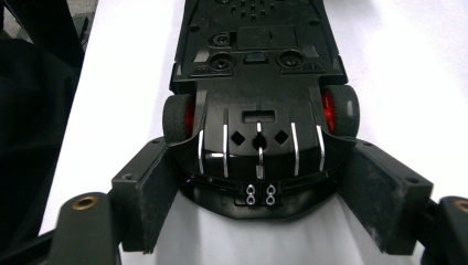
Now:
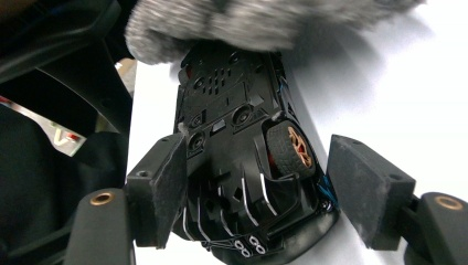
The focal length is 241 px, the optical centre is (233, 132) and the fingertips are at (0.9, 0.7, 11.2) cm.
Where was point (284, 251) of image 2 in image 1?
[284, 207]
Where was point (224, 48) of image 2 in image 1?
out of view
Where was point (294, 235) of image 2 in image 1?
[296, 195]
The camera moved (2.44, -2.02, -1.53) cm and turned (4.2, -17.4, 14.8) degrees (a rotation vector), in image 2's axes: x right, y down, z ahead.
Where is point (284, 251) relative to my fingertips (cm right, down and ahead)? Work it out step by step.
Match in image 1: (284, 207)
Lens distortion: small
Without the rotation = (284, 207) rotated by (-4.2, 17.4, -14.8) degrees = (395, 210)
Disparity in x = 395 - 284 = 111 px
Pixels from centre = 395 - 233 = 162 px
Depth = (focal length * move right - pixels from centre * move ahead) / disparity = (241 * 2.44 - 162 * (-1.53)) / 111 = (588.04 - (-247.86)) / 111 = 835.9 / 111 = 7.5 cm
Right of the camera = (x - centre x) * depth / focal length = (284 - 233) * 7.5 / 241 = 1.6 cm
Down from the camera = (y - centre y) * depth / focal length = (251 - 132) * 7.5 / 241 = 3.7 cm
Offset = (right, down, depth) - fingertips = (1.6, 3.7, 7.5) - (0.9, 0.7, 11.2) = (0.7, 3.0, -3.7) cm
Would closing now pinch that exact spot? maybe
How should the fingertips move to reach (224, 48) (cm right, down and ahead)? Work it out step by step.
Match in image 1: out of view, so can't triangulate
Depth by eye ~ 14.5 cm
Right of the camera = (x - centre x) * depth / focal length = (224 - 233) * 14.5 / 241 = -0.5 cm
Down from the camera = (y - centre y) * depth / focal length = (48 - 132) * 14.5 / 241 = -5.1 cm
Offset = (right, down, depth) - fingertips = (-0.5, -5.1, 14.5) - (0.9, 0.7, 11.2) = (-1.4, -5.8, 3.3) cm
Would closing now pinch that exact spot? no
